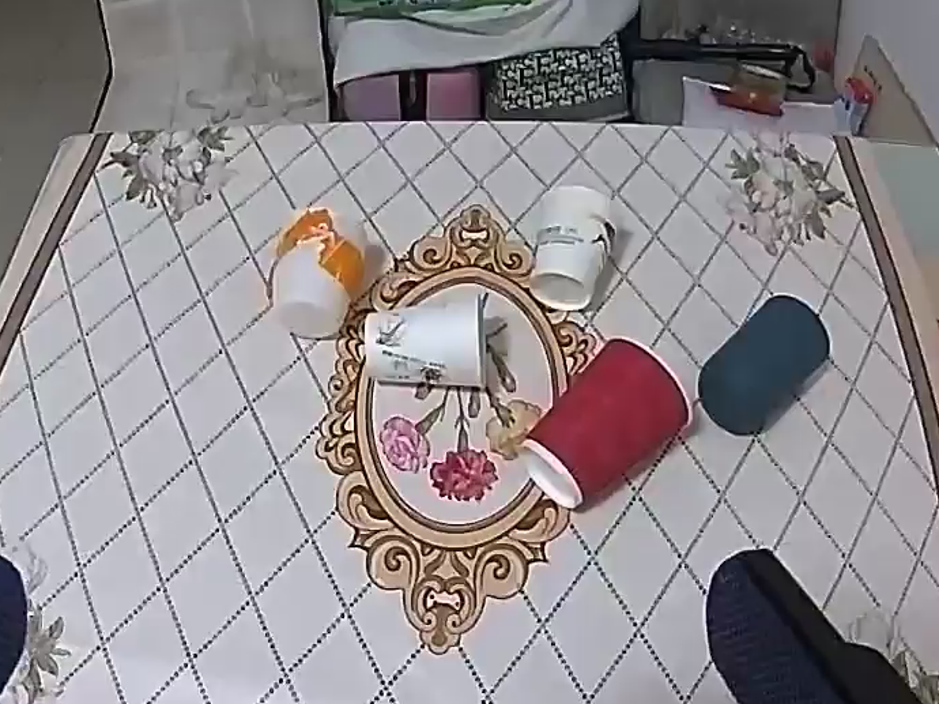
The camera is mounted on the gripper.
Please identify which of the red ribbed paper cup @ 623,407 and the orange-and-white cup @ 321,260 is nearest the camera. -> the red ribbed paper cup
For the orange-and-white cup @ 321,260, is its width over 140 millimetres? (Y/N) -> N
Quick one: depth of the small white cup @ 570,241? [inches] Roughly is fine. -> 26 inches
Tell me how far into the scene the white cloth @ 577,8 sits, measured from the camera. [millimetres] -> 1286 millimetres
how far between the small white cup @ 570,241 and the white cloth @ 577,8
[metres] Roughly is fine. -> 0.79 metres
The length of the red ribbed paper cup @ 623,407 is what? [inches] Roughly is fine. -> 5 inches
